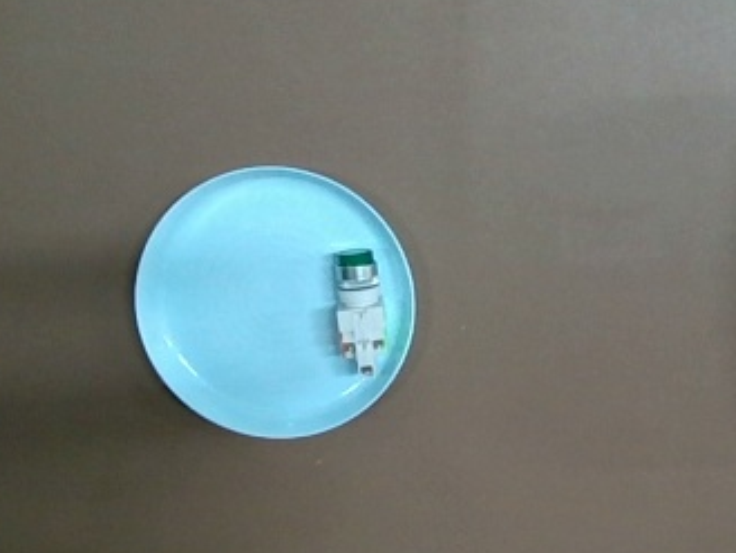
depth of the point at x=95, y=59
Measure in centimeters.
Roughly 57.0 centimeters.
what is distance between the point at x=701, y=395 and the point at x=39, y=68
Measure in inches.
Roughly 19.5 inches.
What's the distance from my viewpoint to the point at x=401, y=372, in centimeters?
Roughly 60.0 centimeters.
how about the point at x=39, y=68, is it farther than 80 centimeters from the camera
Nope.
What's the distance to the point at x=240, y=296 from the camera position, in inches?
Roughly 23.3 inches.
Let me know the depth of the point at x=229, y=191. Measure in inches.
Roughly 22.7 inches.
